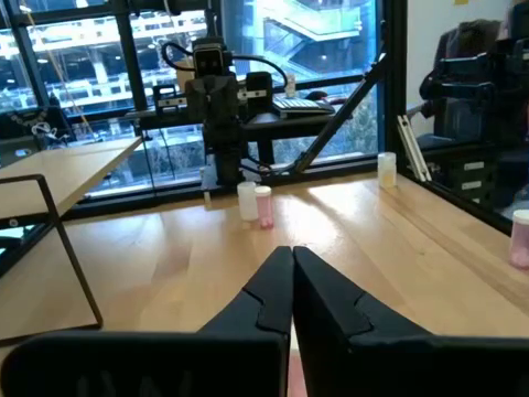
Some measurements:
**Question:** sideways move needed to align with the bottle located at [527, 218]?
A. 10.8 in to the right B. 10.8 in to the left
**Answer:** A. 10.8 in to the right

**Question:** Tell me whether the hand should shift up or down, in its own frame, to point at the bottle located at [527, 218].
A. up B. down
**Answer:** B. down

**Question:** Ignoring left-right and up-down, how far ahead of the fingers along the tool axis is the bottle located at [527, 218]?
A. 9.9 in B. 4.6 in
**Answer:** A. 9.9 in

